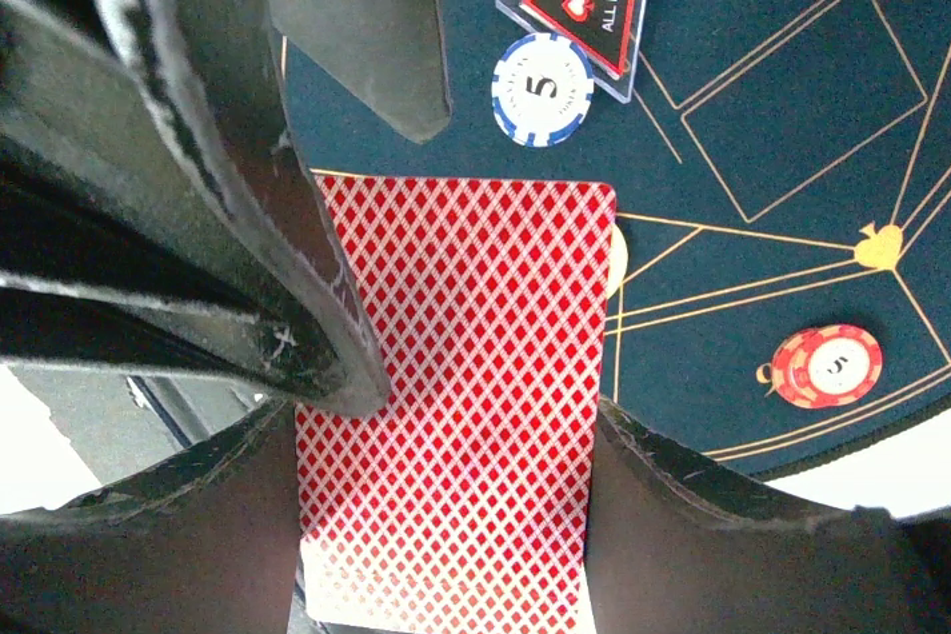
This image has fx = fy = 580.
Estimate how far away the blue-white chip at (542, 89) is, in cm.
21.8
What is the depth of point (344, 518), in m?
0.123
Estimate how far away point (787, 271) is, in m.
0.272
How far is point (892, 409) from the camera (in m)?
0.285
